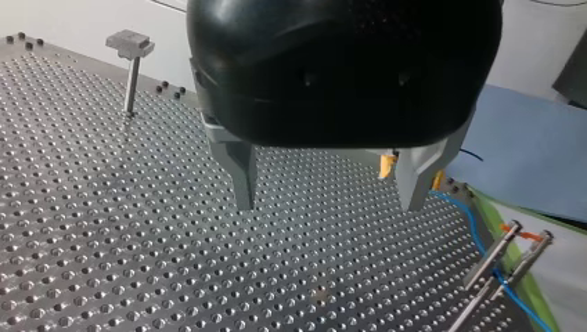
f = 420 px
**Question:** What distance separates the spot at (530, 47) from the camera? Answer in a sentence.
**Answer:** The spot at (530, 47) sits 128.4 centimetres from the camera.

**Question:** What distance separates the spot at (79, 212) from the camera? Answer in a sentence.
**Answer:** The spot at (79, 212) sits 39.4 centimetres from the camera.

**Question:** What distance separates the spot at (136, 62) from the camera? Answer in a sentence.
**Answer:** The spot at (136, 62) sits 54.8 centimetres from the camera.

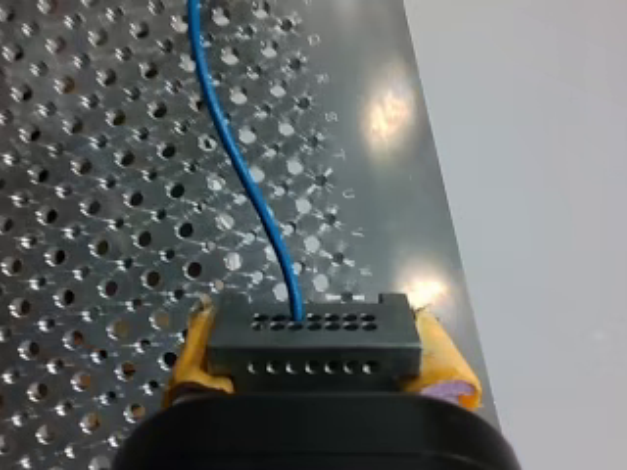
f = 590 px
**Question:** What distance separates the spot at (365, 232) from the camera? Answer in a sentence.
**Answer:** The spot at (365, 232) sits 29.4 centimetres from the camera.

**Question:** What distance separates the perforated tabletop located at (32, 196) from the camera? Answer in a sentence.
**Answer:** The perforated tabletop located at (32, 196) sits 27.7 centimetres from the camera.

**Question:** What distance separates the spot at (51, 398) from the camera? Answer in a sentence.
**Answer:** The spot at (51, 398) sits 27.0 centimetres from the camera.

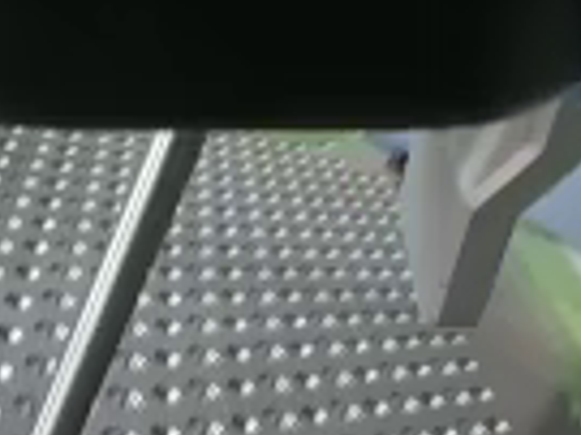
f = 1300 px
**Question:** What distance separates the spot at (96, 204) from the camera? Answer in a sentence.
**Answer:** The spot at (96, 204) sits 41.1 centimetres from the camera.

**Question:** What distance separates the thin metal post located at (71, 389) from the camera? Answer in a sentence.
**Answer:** The thin metal post located at (71, 389) sits 20.2 centimetres from the camera.

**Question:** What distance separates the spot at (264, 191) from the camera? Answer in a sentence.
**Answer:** The spot at (264, 191) sits 51.1 centimetres from the camera.

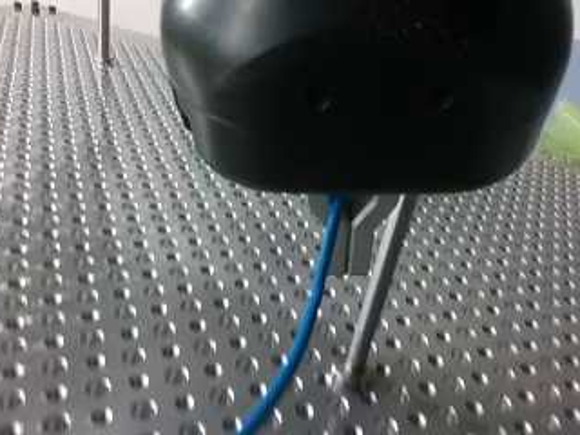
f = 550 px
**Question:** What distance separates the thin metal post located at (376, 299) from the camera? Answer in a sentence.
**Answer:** The thin metal post located at (376, 299) sits 20.6 centimetres from the camera.

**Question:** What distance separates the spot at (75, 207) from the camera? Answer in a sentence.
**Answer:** The spot at (75, 207) sits 31.6 centimetres from the camera.

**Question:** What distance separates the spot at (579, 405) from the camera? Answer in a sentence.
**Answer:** The spot at (579, 405) sits 23.3 centimetres from the camera.

